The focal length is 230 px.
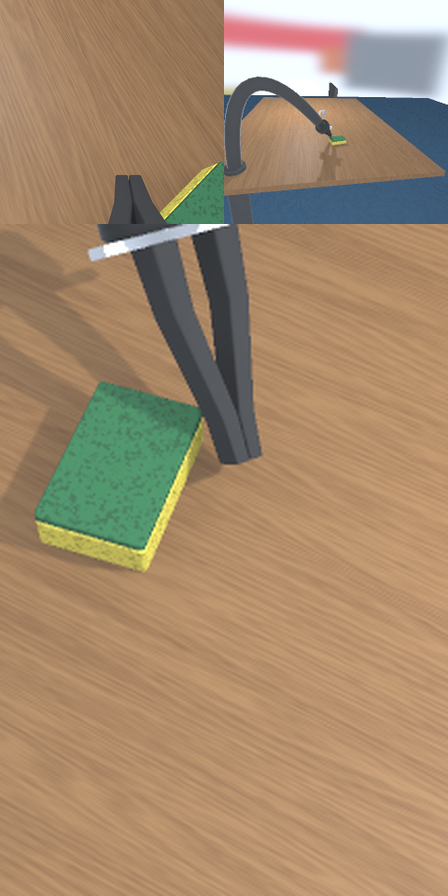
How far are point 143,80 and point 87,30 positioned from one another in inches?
3.15

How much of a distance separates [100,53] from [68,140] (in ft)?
0.316

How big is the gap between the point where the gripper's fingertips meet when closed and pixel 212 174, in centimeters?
6.2

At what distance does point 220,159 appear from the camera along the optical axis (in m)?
0.202

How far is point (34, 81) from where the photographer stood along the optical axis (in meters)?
0.190

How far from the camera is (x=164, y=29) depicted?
0.879 ft

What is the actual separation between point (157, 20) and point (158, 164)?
0.584 ft

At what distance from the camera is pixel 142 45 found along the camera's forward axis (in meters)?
0.245

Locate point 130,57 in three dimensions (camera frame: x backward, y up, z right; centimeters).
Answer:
(-23.3, 5.6, 1.9)

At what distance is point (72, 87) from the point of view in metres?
0.197

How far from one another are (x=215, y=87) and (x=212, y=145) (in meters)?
0.071

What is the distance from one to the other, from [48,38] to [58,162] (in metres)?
0.121

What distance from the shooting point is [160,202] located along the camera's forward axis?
170 millimetres

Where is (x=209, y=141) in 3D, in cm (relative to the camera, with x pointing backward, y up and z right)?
(-20.8, -2.7, 8.9)

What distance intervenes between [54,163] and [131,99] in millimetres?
89

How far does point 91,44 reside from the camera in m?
0.227

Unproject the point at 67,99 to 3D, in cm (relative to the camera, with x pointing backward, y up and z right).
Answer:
(-19.0, 1.1, -3.8)

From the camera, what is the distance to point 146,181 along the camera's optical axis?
17.5cm

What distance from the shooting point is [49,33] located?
0.219m
